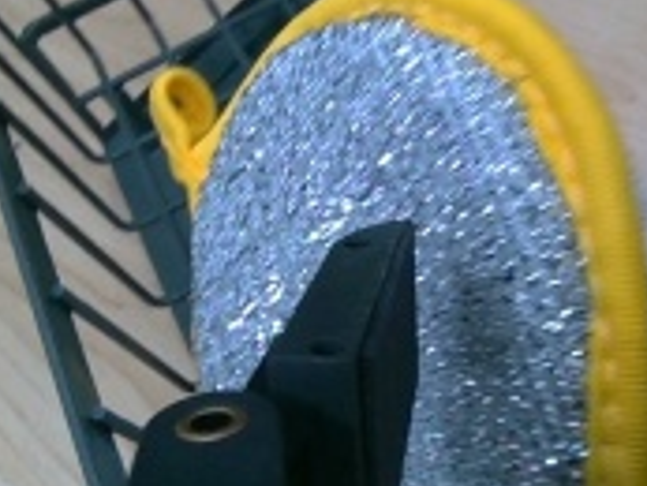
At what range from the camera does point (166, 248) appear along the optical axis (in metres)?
0.277

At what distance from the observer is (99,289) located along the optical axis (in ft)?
0.936

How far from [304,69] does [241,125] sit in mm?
21

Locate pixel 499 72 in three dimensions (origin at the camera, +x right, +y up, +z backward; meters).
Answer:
(0.025, 0.024, -0.112)

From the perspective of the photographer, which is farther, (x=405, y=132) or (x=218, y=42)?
(x=218, y=42)

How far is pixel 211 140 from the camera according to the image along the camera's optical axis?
0.175 metres

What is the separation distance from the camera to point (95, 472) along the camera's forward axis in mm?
132

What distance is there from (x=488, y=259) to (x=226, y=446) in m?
0.051

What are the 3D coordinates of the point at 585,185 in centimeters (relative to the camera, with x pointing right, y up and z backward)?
(3.3, 0.8, -10.0)

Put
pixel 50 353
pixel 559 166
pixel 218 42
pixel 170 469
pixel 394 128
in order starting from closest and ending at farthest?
pixel 170 469, pixel 559 166, pixel 394 128, pixel 50 353, pixel 218 42

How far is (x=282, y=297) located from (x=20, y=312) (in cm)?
17.7

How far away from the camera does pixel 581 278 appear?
0.326 feet

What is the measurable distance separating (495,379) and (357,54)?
0.186 feet

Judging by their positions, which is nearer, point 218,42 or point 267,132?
point 267,132

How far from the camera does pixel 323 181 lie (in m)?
0.138

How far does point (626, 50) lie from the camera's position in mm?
268

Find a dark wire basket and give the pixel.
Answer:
[69,20]

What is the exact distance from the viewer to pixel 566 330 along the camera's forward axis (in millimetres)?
101
